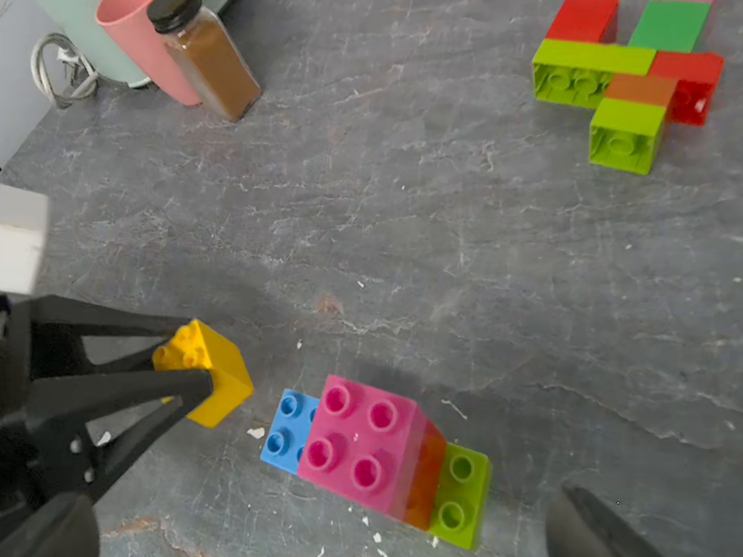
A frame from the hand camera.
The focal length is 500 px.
[request] If you want to line up with the lime brick seen at (461, 491), is it a left or a right move?
[reply] Right, judging by the image.
[request] how far from the pink brick seen at (360, 444) are the gripper tips right now
[reply] I estimate 6.2 cm.
[request] how far from the blue brick seen at (289, 430) are the gripper tips right now
[reply] 13.8 cm from the fingertips.
[request] Is the gripper going to be short of the lime brick seen at (461, 491) even after moving 10 cm in the direction it points? (Y/N)
[reply] N
